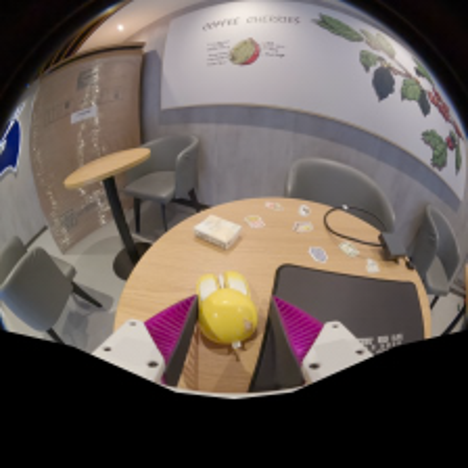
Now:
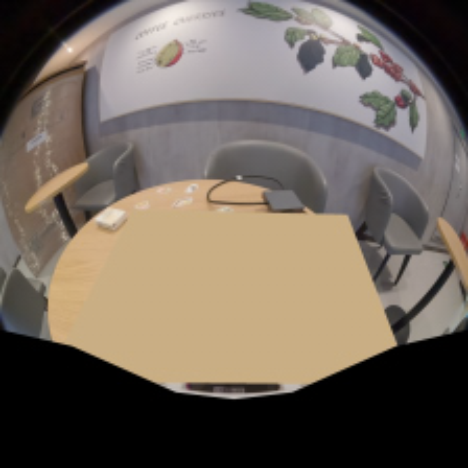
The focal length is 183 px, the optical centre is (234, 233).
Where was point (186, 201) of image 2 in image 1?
[306, 227]
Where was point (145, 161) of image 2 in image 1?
[208, 159]
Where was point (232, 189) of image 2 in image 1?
[343, 220]
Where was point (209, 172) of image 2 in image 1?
[293, 188]
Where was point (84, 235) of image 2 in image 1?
[174, 244]
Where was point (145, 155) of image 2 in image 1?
[209, 153]
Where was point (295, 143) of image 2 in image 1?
[364, 169]
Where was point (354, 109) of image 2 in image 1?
[416, 145]
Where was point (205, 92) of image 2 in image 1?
[283, 100]
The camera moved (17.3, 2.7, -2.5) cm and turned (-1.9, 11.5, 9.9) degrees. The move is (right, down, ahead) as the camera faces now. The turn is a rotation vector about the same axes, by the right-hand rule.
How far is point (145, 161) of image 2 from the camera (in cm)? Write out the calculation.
In image 1: (208, 159)
Lens distortion: too large to triangulate
Depth ≈ 140.2 cm
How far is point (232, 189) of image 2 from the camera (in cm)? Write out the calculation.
In image 1: (343, 220)
Lens distortion: too large to triangulate
Depth ≈ 44.4 cm
